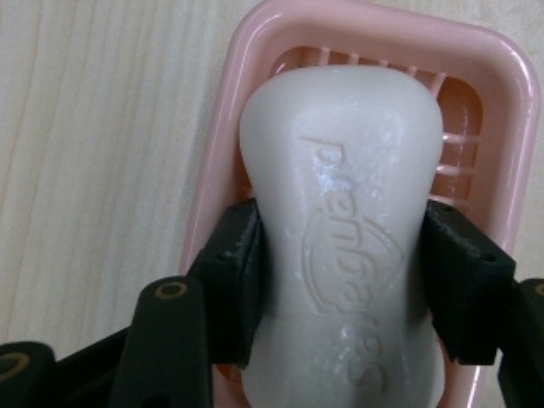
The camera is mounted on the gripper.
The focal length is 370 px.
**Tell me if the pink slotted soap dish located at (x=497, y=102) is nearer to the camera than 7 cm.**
No.

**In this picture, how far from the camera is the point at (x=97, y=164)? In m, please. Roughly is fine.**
About 0.14 m.

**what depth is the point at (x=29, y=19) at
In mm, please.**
About 139 mm.

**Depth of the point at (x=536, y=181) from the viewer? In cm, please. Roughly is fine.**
About 12 cm.

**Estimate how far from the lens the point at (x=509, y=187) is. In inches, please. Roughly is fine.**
About 4 in.

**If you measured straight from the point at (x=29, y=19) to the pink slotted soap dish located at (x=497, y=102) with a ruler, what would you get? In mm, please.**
About 160 mm.

